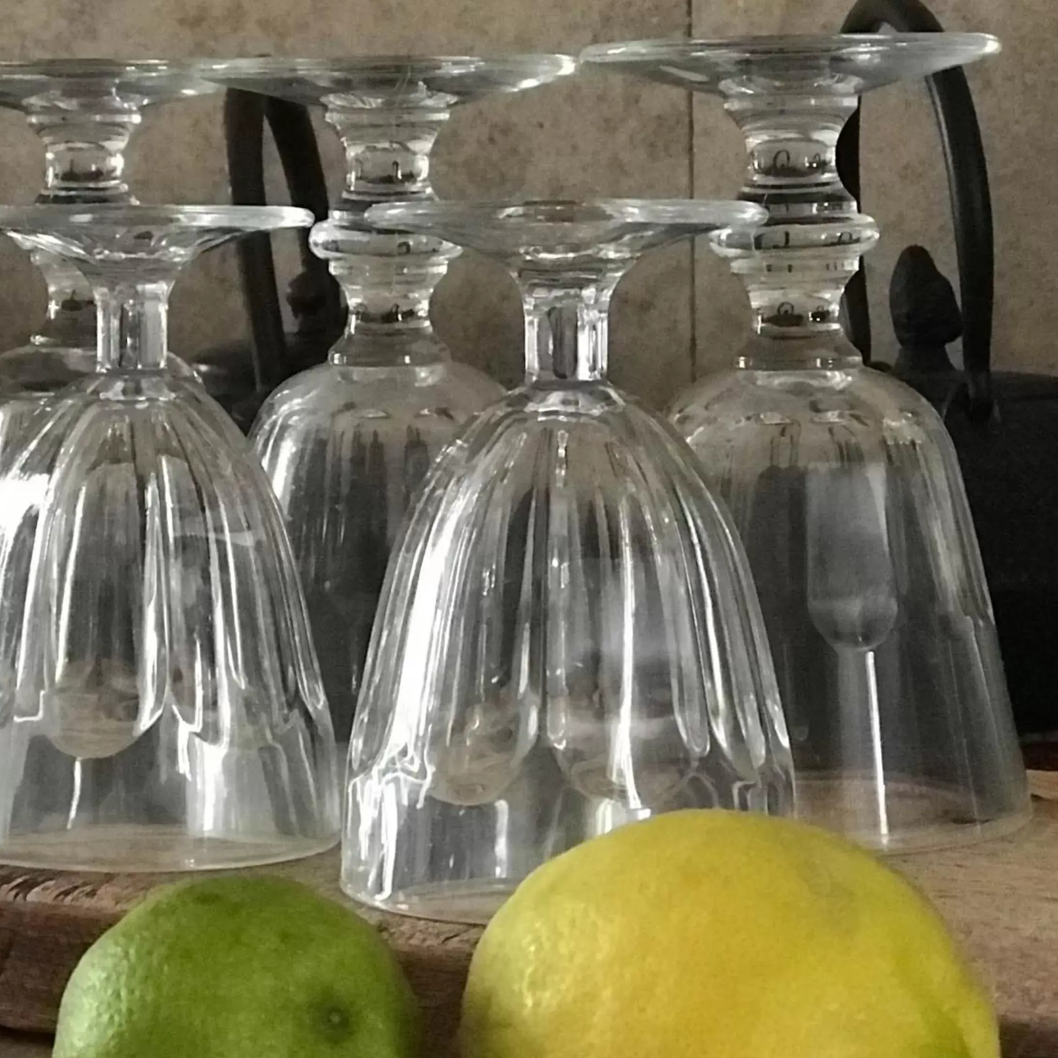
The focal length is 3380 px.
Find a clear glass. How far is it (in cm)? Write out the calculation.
Location: (844, 472)
Edges: (763, 41), (919, 846)
Size in pixels = √((919 − 763)² + (846 − 41)²) = 820 px
Physical size ≈ 15.7 cm
Distance from the camera = focal length × physical size ÷ size in pixels = 3380 × 15.7 ÷ 820 = 64.7 cm
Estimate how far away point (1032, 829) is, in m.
0.649
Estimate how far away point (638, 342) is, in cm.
91.7
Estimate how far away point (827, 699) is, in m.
0.644
